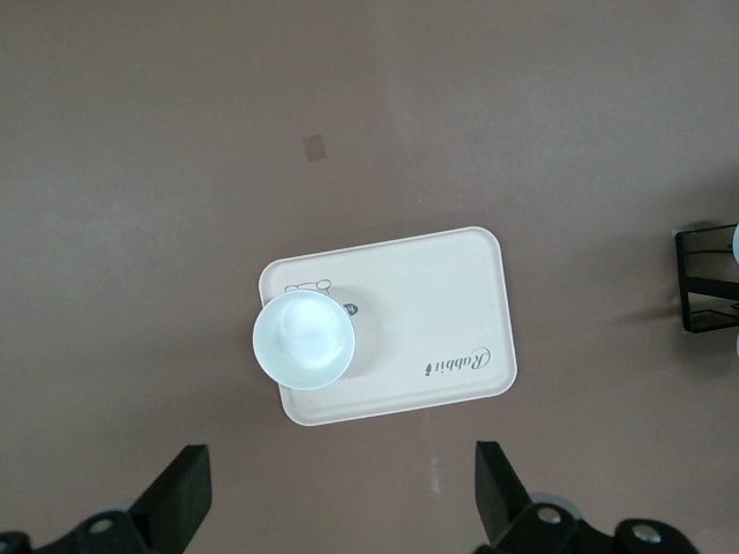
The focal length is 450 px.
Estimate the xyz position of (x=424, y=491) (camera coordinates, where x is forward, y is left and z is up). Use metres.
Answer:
(0.600, -0.069, -0.282)

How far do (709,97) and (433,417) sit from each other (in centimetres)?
52.5

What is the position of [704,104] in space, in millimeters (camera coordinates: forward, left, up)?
(543, -406, 218)

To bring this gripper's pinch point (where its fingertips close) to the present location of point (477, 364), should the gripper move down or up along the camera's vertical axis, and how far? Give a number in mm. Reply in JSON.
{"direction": "down", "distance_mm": 44}

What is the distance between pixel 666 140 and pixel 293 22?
18.86 inches

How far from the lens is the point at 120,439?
0.595m

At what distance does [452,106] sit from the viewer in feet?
1.788

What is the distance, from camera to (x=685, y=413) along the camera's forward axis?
587 mm

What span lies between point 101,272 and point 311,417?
1.079 ft

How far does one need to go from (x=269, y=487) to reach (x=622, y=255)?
55.4 cm

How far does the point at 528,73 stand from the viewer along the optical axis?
54.0 cm

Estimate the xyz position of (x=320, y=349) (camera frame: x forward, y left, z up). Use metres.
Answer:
(0.561, 0.066, -0.084)

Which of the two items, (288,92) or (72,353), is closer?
(288,92)

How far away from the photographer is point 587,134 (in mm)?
548

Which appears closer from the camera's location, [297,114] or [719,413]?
[297,114]

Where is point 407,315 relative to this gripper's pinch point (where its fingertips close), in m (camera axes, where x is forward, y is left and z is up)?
(0.409, -0.054, 0.019)

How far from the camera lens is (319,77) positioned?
1.779ft

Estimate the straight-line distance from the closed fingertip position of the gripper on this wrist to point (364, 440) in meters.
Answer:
0.454

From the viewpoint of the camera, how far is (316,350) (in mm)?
562

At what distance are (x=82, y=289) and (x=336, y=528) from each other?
46.2 centimetres

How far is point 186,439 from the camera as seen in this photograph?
59.4cm

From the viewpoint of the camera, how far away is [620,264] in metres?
0.566

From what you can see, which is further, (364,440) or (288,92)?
(364,440)

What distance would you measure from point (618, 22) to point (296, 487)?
2.346 feet

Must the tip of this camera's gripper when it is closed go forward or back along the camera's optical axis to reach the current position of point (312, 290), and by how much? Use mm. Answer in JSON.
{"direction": "forward", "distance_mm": 366}
